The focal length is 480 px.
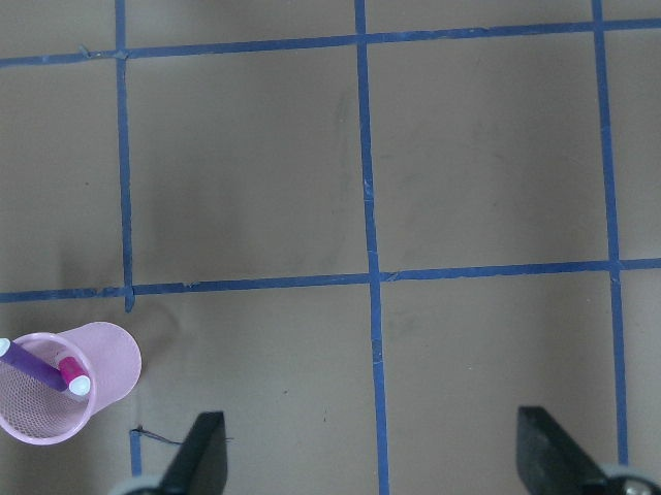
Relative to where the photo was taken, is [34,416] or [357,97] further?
[357,97]

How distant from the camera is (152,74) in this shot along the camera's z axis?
19.01 inches

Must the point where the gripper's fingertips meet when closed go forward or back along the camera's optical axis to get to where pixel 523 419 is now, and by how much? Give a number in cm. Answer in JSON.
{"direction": "back", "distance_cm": 2.0}

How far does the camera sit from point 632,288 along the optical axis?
1.554 ft

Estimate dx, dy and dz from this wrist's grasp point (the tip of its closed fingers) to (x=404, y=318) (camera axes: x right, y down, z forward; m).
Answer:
(0.059, 0.013, 0.317)

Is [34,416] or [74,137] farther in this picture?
[74,137]

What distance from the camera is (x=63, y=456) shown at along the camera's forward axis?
1.578ft

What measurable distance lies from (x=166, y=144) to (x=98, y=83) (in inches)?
3.70

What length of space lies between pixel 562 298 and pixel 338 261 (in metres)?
0.225

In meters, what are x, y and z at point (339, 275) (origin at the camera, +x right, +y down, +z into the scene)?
(0.007, 0.028, 0.479)

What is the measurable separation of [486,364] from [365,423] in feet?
0.440

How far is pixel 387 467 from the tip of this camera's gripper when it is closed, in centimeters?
35.7

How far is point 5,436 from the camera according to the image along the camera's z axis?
1.582 feet

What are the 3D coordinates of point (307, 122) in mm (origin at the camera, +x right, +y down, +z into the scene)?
(-25, -126, 480)

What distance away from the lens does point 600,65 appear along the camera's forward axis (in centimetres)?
47.7

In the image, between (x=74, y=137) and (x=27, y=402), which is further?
(x=74, y=137)

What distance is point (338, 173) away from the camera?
18.88 inches

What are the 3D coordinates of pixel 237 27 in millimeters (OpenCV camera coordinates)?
(-96, -222, 482)

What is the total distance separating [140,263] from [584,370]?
1.486 ft

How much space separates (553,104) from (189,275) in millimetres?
400

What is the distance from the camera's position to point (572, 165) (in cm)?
47.6

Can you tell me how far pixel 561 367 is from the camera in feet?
1.555

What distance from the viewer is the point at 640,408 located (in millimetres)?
473

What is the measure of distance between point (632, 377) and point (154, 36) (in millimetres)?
586

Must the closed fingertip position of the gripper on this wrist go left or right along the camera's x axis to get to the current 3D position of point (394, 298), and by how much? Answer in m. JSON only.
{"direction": "right", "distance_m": 0.049}
